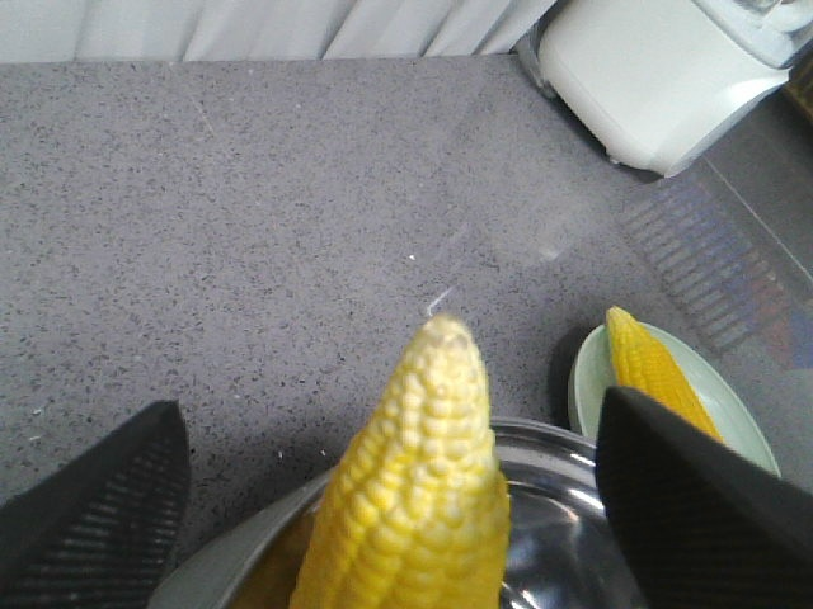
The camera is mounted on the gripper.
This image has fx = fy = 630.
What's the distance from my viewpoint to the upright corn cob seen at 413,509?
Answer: about 82 mm
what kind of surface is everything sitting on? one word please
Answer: countertop
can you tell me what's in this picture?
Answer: a yellow corn cob stands up in a shiny metal pot between two dark blurry gripper fingers, with another cob on a pale green dish and a white appliance behind on a speckled grey surface.
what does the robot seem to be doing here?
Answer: it seems to be moving a corn cob into or out of a metal pot.
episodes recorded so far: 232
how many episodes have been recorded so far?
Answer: 232 episodes
